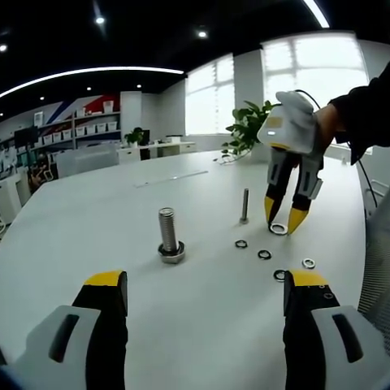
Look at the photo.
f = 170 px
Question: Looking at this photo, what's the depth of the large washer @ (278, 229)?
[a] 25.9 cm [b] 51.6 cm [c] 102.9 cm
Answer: a

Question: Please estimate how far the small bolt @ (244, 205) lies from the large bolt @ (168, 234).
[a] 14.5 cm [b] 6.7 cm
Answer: a

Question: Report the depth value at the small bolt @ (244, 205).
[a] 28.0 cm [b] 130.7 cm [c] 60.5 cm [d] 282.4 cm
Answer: a

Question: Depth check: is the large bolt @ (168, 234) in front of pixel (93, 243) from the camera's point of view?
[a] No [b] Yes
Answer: b

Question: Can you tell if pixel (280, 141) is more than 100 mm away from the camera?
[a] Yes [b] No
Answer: a

